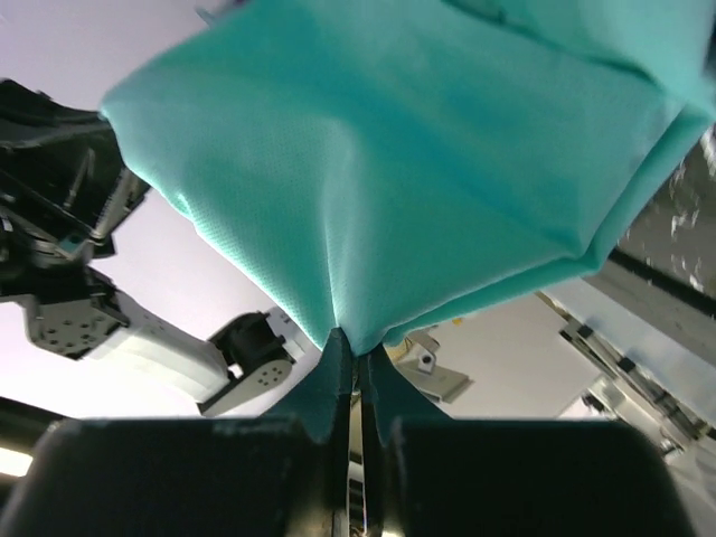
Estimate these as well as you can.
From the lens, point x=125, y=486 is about 3 cm away.
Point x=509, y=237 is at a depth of 15 cm.
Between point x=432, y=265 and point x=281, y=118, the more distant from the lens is point x=281, y=118.
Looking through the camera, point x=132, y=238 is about 78 cm away.
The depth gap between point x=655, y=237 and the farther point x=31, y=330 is 9 cm.
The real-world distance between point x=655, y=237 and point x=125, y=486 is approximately 31 cm.
